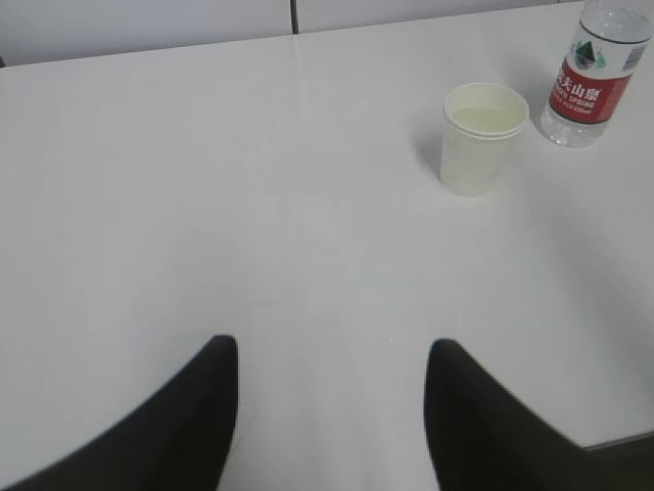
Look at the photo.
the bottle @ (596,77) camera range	45.6 centimeters
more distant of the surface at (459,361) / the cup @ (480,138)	the cup @ (480,138)
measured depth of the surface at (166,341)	37.9 centimeters
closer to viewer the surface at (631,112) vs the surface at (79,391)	the surface at (79,391)
